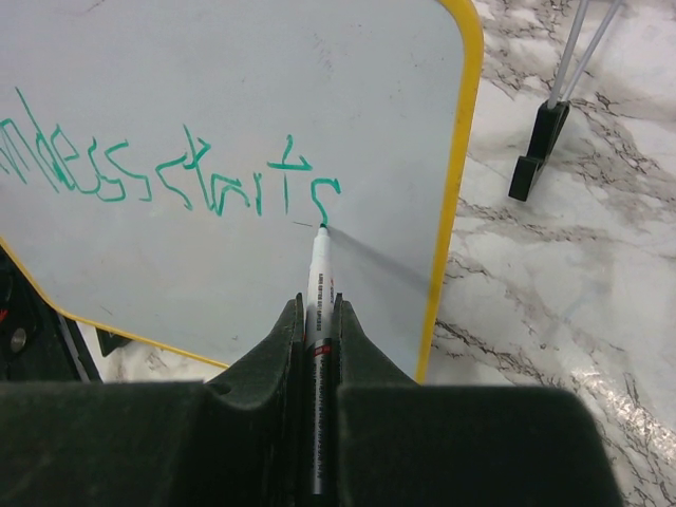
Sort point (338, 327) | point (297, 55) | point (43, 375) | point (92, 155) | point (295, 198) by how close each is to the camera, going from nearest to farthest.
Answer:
point (338, 327) < point (297, 55) < point (295, 198) < point (92, 155) < point (43, 375)

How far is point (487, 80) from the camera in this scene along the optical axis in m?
0.344

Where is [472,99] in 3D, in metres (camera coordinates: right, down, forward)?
(0.043, -0.050, 0.133)

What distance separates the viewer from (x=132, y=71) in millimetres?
178

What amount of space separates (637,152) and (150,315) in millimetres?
381

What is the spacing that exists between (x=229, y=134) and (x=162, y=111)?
0.035 metres

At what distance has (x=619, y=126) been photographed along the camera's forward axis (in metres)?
0.292

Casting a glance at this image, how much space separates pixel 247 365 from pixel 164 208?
17.3 centimetres

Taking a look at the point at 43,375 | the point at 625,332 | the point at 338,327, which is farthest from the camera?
the point at 43,375

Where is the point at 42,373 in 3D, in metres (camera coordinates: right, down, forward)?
(-0.362, 0.143, 0.497)

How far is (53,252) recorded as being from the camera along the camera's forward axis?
32.3cm

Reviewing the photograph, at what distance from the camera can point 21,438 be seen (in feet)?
0.119

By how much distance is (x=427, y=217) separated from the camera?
171 millimetres

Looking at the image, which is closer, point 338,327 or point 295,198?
point 338,327

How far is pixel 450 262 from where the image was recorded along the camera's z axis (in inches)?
12.60

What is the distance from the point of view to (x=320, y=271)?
16.1cm

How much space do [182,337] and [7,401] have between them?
322 millimetres

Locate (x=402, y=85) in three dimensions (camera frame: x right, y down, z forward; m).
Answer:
(0.021, -0.057, 0.139)

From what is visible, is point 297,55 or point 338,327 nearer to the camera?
point 338,327

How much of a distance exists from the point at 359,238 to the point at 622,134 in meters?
0.227

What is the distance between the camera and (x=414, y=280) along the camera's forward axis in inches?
7.83

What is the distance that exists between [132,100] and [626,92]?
0.323 meters

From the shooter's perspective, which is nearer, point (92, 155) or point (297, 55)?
point (297, 55)
